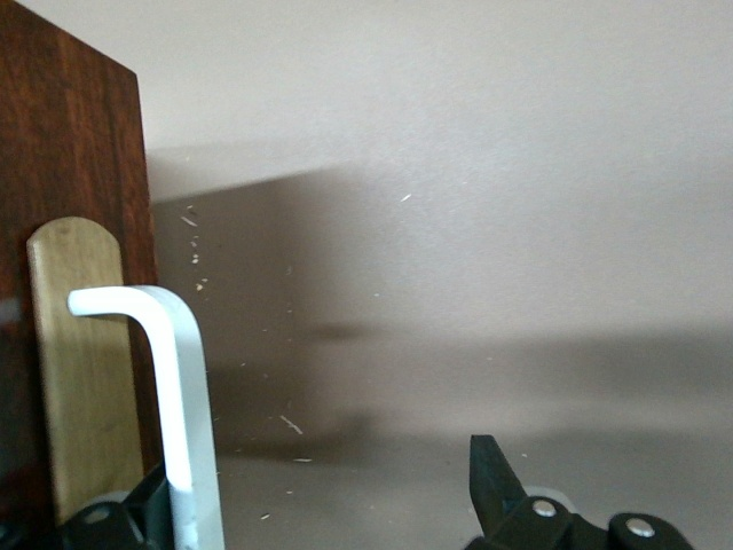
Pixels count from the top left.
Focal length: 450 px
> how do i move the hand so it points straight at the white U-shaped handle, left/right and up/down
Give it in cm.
4.2 left / 5.5 up
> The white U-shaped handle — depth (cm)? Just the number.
11.6
